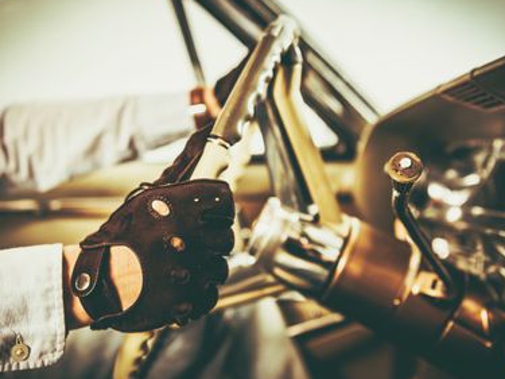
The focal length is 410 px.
What's the range from the camera to the brown leather driving glove located at (160, 248)?
Options: 1.160 metres | 0.172 metres | 0.614 metres | 0.325 metres
0.325 metres
What's the range from the camera to the glove strap?
Options: 0.324 metres | 0.173 metres
0.324 metres
What's the range from the camera to the surface at (461, 294)?
Options: 0.051 metres | 0.101 metres | 0.201 metres | 0.400 metres
0.400 metres
What's the range from the camera to the surface at (245, 108)?
Options: 1.171 metres | 0.198 metres | 0.358 metres | 0.647 metres
0.358 metres
What's the range from the camera to the surface at (139, 231)?
Options: 0.326 metres | 0.216 metres | 0.491 metres
0.326 metres
